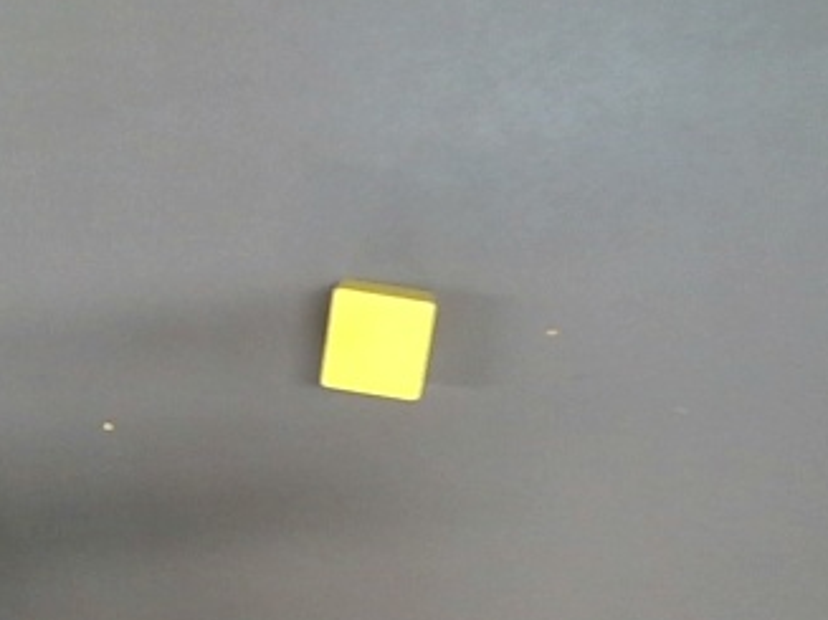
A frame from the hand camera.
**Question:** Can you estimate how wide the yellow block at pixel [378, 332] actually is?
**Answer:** 50 millimeters

